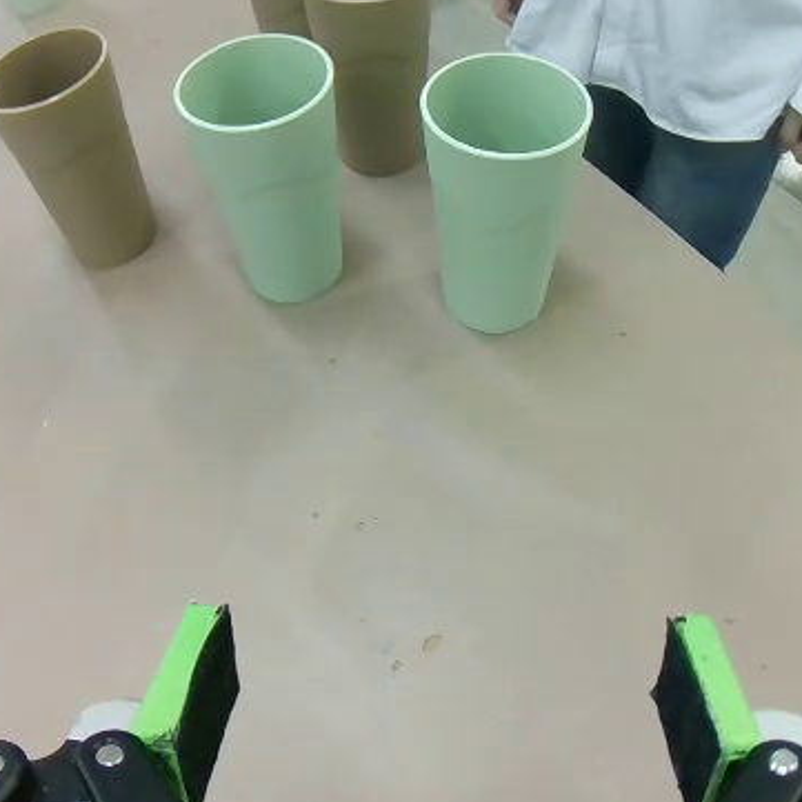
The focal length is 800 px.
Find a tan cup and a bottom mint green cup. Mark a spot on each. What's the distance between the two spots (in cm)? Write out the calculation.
Tan cup: at (87, 149), depth ~ 45.7 cm
Bottom mint green cup: at (254, 98), depth ~ 46.2 cm
Gap across the image ~ 10.9 cm
Depth gap = 46.2 - 45.7 = 0.5 cm
Distance = sqrt(gap across the image**2 + depth gap**2) = sqrt(10.9**2 + 0.5**2) = 10.9 cm
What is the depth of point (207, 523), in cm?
44.9
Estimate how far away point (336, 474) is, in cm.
46.2
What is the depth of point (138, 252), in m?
0.559
